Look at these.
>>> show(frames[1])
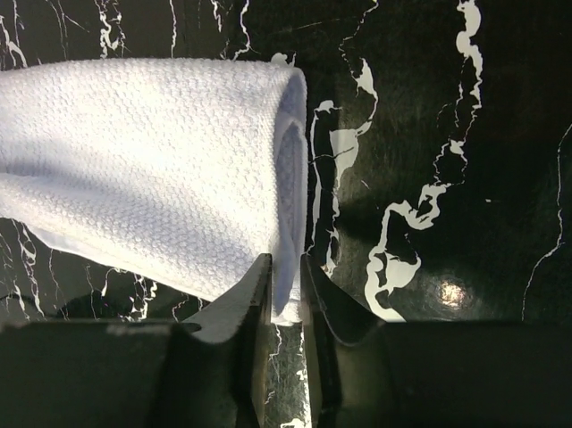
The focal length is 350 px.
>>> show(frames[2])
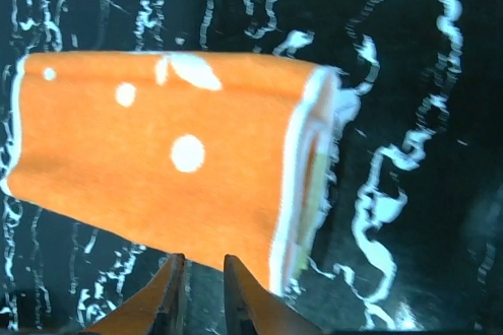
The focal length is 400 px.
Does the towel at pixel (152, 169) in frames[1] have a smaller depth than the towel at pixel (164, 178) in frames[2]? yes
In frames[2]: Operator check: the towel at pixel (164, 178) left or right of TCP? left
